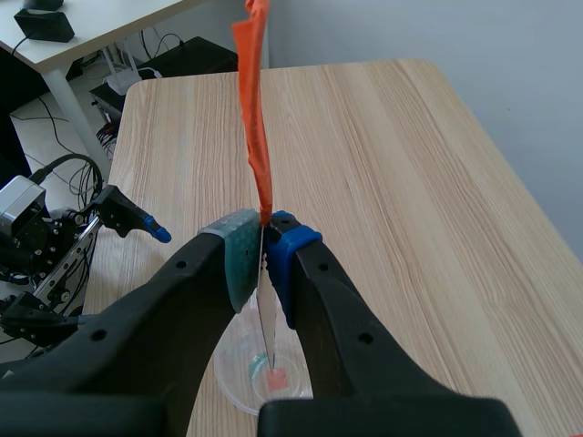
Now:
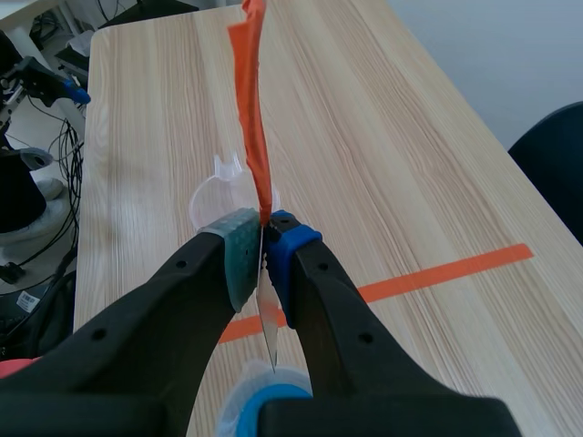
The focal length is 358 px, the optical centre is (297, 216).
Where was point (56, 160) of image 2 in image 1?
[74, 194]
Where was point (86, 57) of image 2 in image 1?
[121, 100]
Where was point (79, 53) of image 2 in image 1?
[115, 91]
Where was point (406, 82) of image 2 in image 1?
[471, 179]
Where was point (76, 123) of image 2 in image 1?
[99, 164]
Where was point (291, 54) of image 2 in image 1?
[340, 130]
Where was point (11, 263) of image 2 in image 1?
[12, 296]
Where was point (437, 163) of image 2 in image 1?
[512, 291]
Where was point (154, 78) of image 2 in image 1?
[188, 143]
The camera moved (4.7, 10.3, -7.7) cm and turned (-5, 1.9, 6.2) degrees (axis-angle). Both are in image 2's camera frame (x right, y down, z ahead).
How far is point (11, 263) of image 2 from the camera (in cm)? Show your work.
Match in image 1: (12, 296)
Lens distortion: too large to triangulate
Depth: about 115.7 cm
